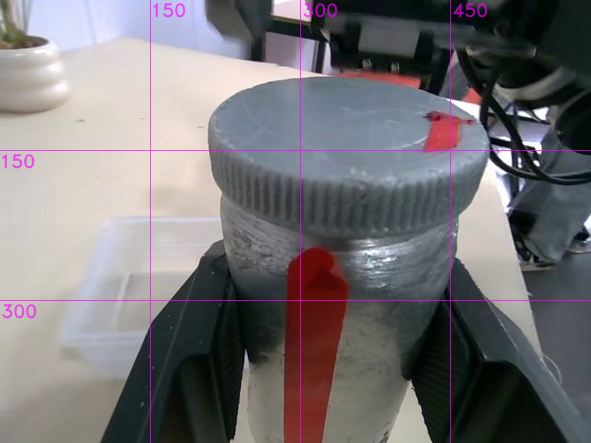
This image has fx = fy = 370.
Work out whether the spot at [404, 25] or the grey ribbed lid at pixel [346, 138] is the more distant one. The spot at [404, 25].
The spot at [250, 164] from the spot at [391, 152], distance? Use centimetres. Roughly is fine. 2 cm.
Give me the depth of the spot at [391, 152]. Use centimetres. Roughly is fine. 6 cm.
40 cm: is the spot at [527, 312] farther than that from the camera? No.
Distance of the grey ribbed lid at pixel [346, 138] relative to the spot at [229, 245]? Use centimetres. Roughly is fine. 3 cm.
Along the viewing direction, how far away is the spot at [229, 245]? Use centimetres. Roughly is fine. 7 cm.
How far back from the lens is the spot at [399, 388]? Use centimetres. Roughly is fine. 8 cm.
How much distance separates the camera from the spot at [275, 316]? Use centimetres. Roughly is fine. 7 cm.
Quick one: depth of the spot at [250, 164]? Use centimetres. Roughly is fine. 5 cm.
